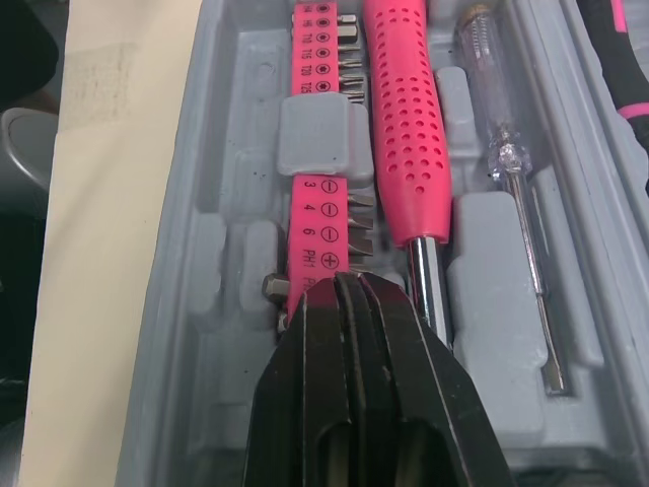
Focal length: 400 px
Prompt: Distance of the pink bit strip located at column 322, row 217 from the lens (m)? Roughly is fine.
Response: 0.11

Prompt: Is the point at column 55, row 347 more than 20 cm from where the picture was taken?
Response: nope

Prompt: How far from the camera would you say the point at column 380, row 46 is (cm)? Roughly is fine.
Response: 14

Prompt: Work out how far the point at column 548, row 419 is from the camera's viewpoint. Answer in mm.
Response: 94

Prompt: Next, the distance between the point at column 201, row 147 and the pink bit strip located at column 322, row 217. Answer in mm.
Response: 45

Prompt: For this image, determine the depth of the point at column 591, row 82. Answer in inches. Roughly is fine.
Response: 5

